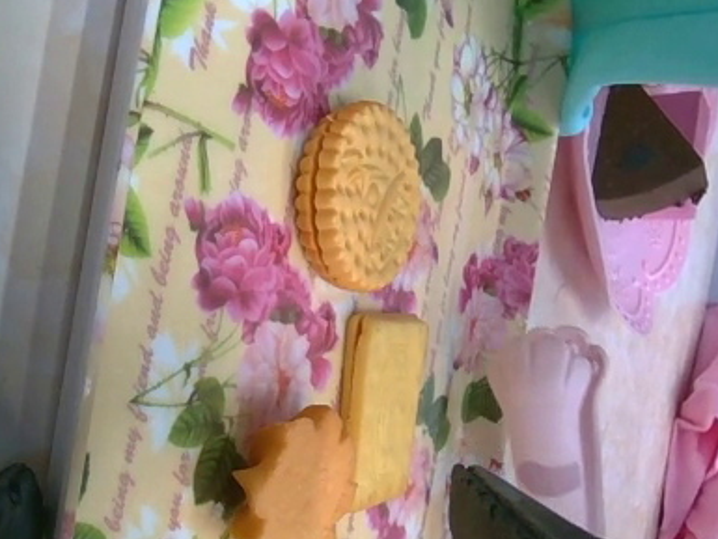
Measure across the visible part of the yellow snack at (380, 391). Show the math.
Actual size ≈ 5.6 cm
Edge pixels: (368, 506), (389, 315)
Size in pixels = √((389 − 368)² + (506 − 315)²) = 192 px
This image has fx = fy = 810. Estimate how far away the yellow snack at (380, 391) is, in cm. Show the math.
Distance from the camera = focal length × actual size ÷ size in pixels = 810 × 5.6 ÷ 192 = 23.6 cm
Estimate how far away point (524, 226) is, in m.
0.307
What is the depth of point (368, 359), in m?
0.224
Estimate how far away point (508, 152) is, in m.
0.303
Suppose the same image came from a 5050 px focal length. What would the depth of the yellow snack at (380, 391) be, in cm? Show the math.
Distance from the camera = focal length × actual size ÷ size in pixels = 5050 × 5.6 ÷ 192 = 147.3 cm
